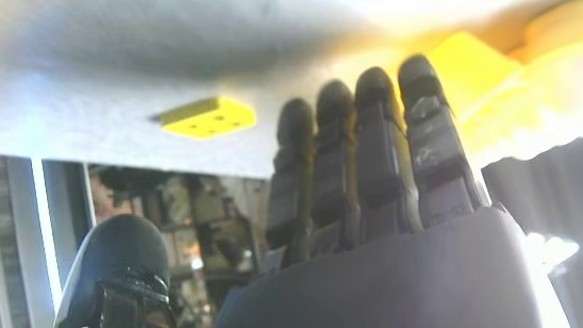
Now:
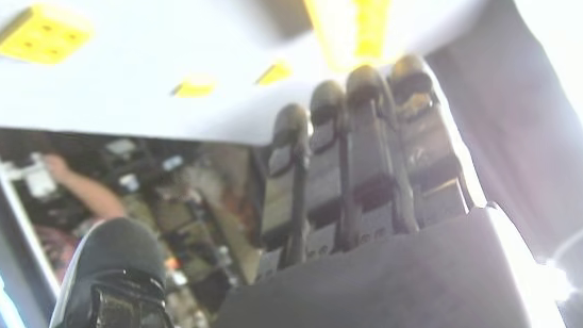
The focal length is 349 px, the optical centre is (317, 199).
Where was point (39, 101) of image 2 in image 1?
[163, 151]
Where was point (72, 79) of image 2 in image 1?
[206, 141]
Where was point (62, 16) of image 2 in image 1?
[240, 107]
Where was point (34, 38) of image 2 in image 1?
[204, 122]
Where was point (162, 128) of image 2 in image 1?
[248, 171]
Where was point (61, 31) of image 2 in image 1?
[231, 119]
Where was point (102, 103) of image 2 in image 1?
[215, 155]
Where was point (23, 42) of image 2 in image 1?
[192, 123]
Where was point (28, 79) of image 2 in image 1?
[167, 138]
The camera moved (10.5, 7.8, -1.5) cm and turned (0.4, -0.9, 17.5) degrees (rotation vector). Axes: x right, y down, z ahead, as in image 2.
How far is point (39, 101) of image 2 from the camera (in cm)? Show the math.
In image 1: (163, 151)
Lens distortion: small
Corrected for the turn = (163, 151) rotated by (-0.4, 0.9, -17.5) degrees = (163, 201)
Shift in x = 163 − 39 = 124 px
Pixels from centre = 163 − 317 = -154 px
Depth = (focal length × move right − pixels from centre × move ahead) ÷ shift = (349 × 10.5 − (-154) × (-1.5)) ÷ 124 = (3664.5 − 231) ÷ 124 = 3433.5 ÷ 124 = 27.7 cm
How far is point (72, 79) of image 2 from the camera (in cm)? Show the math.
In image 1: (206, 141)
Lens distortion: small
Corrected for the turn = (206, 141) rotated by (-0.4, 0.9, -17.5) degrees = (200, 179)
Shift in x = 200 − 72 = 128 px
Pixels from centre = 200 − 317 = -117 px
Depth = (focal length × move right − pixels from centre × move ahead) ÷ shift = (349 × 10.5 − (-117) × (-1.5)) ÷ 128 = (3664.5 − 175.5) ÷ 128 = 3489 ÷ 128 = 27.3 cm
